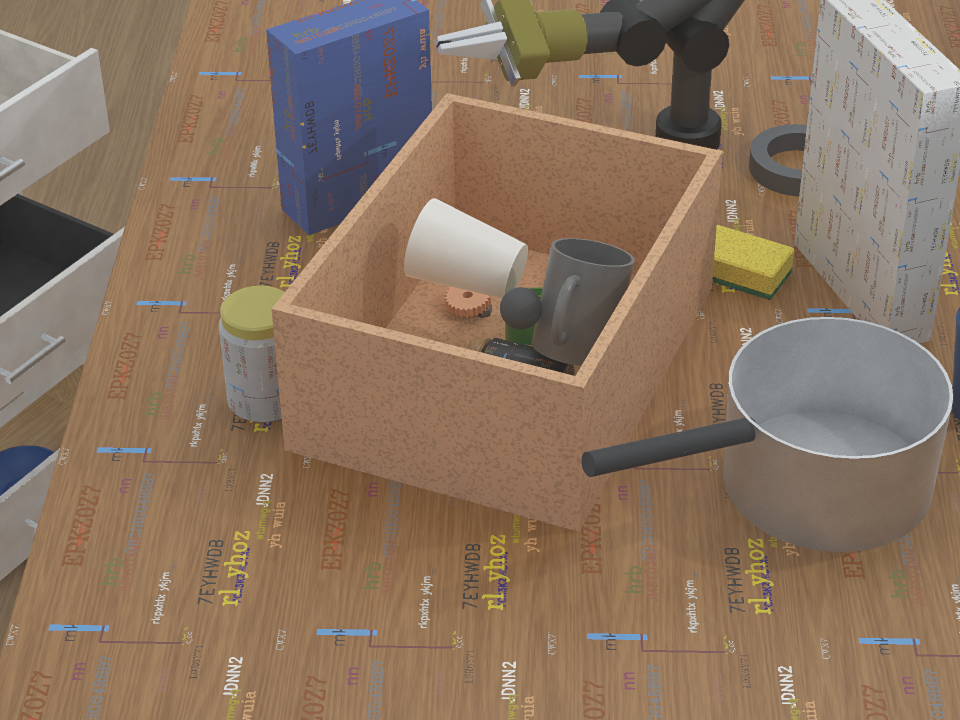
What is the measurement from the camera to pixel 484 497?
6.101 ft

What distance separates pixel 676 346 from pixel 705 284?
9.4 cm

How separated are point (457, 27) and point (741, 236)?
1.944 ft

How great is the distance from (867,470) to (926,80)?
0.379 meters

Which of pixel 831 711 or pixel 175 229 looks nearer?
pixel 831 711

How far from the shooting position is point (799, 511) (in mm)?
1794

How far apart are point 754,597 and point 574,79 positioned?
88.7cm

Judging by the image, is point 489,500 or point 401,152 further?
point 401,152

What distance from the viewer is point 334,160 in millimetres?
2168

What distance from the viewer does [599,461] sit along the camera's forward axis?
1.700m

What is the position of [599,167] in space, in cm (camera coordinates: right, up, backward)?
(12.3, 19.8, -207.4)

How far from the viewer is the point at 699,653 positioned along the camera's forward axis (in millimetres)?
1720

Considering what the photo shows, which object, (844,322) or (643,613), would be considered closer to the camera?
(643,613)

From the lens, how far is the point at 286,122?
7.036 feet

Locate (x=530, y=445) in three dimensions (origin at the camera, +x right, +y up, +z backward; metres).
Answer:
(0.045, -0.076, -1.797)

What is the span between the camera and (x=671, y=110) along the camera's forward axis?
2309 mm

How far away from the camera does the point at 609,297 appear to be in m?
1.873
